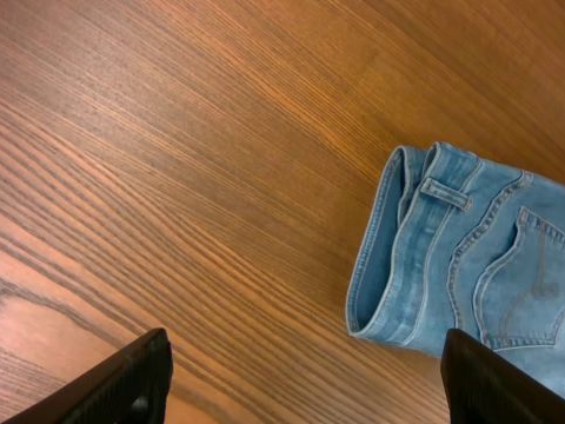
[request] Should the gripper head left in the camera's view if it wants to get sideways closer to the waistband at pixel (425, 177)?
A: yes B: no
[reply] B
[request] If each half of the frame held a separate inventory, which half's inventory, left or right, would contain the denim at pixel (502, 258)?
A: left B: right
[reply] B
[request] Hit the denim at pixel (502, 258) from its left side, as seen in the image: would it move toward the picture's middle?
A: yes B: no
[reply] B
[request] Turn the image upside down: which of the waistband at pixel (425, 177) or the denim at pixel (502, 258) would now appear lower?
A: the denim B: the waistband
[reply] B
